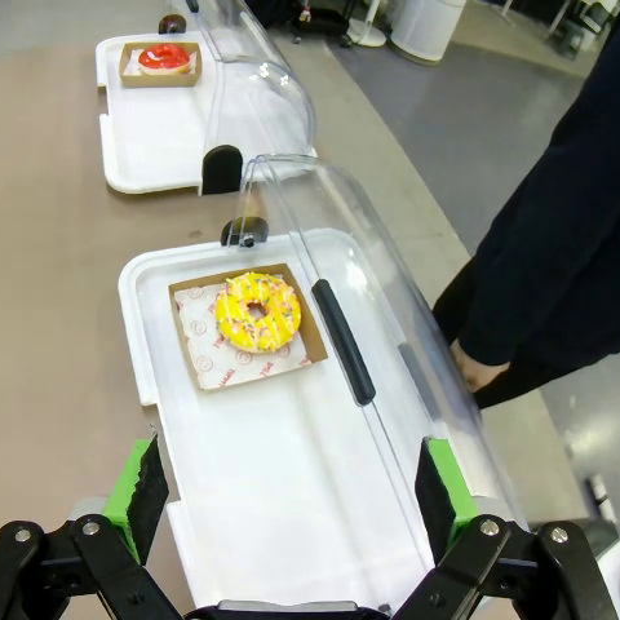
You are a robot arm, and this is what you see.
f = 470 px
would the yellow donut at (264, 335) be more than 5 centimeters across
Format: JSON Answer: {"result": true}
